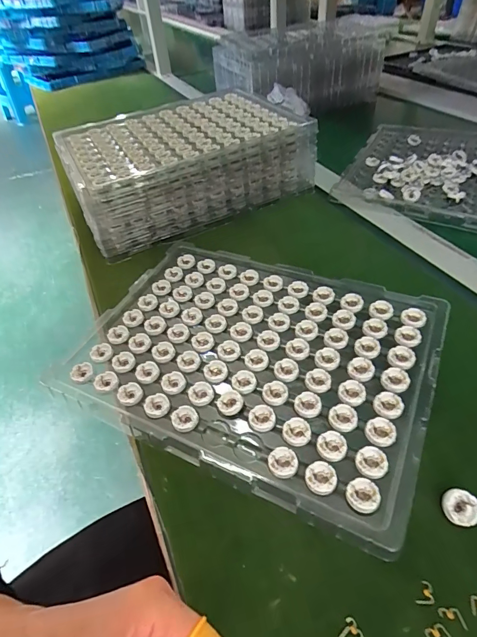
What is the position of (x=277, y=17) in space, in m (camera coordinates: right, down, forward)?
(0.131, -1.006, 1.266)

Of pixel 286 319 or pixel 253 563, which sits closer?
pixel 253 563

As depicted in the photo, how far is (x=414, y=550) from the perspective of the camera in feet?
0.848

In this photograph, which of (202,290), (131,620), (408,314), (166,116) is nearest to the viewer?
(131,620)

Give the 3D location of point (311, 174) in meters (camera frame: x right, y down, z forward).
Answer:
(0.114, -0.223, 0.588)

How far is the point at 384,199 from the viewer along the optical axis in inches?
22.15

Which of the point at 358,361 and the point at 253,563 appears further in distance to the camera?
the point at 358,361

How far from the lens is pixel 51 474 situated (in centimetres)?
108.3

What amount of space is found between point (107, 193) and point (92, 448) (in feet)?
2.902

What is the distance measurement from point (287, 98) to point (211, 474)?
80.0cm

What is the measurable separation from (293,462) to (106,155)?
0.477m

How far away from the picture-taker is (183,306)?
1.452 feet

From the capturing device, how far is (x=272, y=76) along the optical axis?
0.820 metres

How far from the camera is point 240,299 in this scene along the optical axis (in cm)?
44.4

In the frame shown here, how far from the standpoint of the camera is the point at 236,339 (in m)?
0.400

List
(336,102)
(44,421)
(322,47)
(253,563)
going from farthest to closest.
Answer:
(44,421) > (336,102) > (322,47) > (253,563)

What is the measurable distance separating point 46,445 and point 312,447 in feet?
3.567

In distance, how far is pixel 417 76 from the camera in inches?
39.66

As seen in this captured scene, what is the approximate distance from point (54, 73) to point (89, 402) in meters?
1.383

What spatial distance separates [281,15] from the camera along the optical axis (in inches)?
50.08

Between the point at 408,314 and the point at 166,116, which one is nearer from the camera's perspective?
the point at 408,314

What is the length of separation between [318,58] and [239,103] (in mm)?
334

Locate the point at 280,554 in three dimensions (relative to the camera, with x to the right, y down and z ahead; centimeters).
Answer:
(3.0, 16.5, 26.6)
